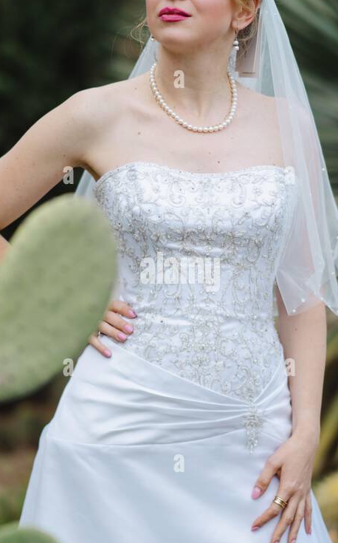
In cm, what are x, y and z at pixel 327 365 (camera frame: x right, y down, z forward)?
(79, 47, 549)

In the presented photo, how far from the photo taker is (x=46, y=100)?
622 cm

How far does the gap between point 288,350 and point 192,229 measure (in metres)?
0.50

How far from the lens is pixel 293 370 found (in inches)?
115

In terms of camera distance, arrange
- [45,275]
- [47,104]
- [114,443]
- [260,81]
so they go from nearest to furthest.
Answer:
1. [45,275]
2. [114,443]
3. [260,81]
4. [47,104]

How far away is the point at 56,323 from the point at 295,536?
1.30 metres

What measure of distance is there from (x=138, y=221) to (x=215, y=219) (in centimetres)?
19

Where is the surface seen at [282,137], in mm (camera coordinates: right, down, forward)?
(297, -350, 2910)

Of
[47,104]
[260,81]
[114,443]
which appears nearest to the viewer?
[114,443]

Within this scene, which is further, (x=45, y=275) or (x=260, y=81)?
(x=260, y=81)

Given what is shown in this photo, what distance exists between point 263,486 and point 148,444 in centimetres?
30

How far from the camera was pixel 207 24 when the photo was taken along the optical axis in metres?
2.74

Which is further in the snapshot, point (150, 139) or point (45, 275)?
point (150, 139)

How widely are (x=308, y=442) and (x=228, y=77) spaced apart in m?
1.00

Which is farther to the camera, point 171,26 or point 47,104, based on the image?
point 47,104

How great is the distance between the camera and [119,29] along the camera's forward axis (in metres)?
6.19

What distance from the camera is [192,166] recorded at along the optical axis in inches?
109

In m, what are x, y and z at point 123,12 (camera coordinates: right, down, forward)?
(-0.26, -1.51, 6.50)

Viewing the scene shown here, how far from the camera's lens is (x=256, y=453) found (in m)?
2.73

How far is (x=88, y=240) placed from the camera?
1.65 metres

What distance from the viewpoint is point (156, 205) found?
2667 millimetres

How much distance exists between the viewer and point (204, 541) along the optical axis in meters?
2.65

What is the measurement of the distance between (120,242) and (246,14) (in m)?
0.69
